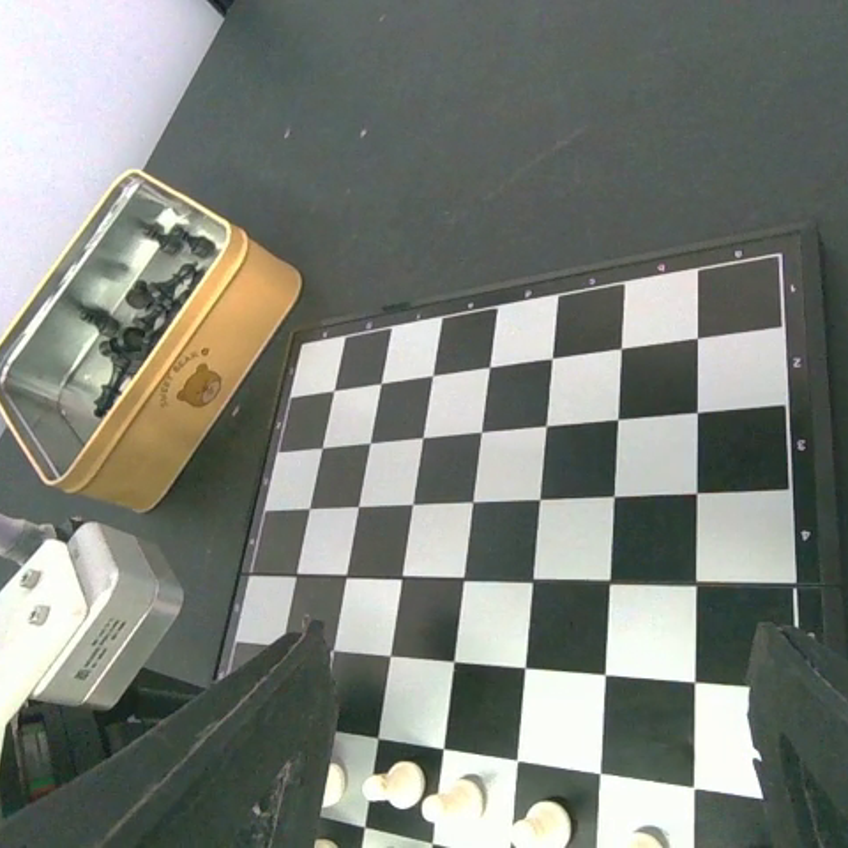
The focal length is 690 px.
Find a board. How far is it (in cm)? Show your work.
Position in the image: (546, 493)
Opposite edges: (508, 284), (540, 799)
Size in the image = sqrt((540 - 508)^2 + (799 - 284)^2) = 516 px
Physical size: about 21.6 cm
Depth = focal length * physical size / size in the image = 690 * 21.6 / 516 = 28.9 cm
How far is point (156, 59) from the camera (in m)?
0.674
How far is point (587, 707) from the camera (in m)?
0.240
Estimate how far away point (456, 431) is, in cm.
31.2
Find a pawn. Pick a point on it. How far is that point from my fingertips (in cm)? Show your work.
Where the fingertips would meet: pixel (541, 666), depth: about 9.6 cm
Pawn: pixel (400, 787), depth: about 25.5 cm
Ahead = object depth - fingertip depth = 25.5 - 9.6 = 15.9 cm
Right of the fingertips: about -4.8 cm
Down from the fingertips: about 10.1 cm
Straight-line distance = sqrt(ahead^2 + right^2 + down^2) = sqrt(15.9^2 + (-4.8)^2 + 10.1^2) = 19.4 cm
